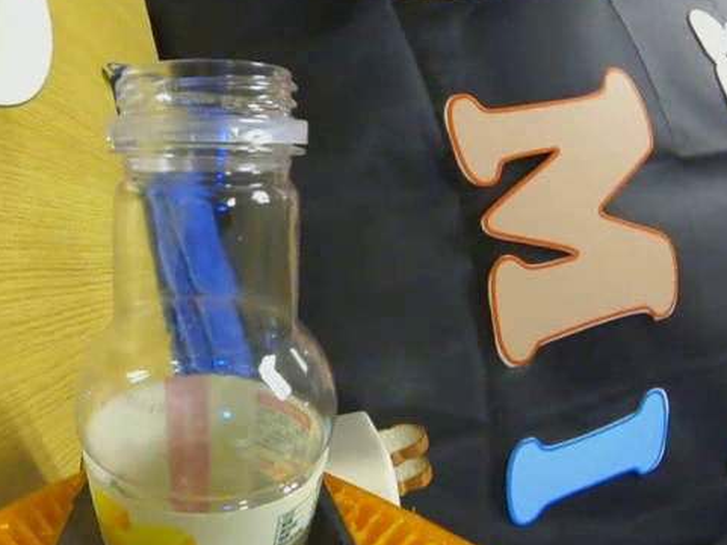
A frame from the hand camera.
> Depth comparison between point 516,423 and point 272,477: which is farther?
point 516,423
> distance camera the bottle at 206,378
I need it in cm. Digits only.
7.3
> Say how far the bottle at 206,378 is from point 596,245. I need it in cm. Digits only.
50.6
> How far away does point 133,23 sit from the point where this was shot? I need it in cm. Digits only.
43.7
> Give the depth of point 575,24 relative to the camera. I need it in cm. Digits only.
48.6
> From this vantage point, how far off is point 596,245? I need it in cm. Digits only.
48.8
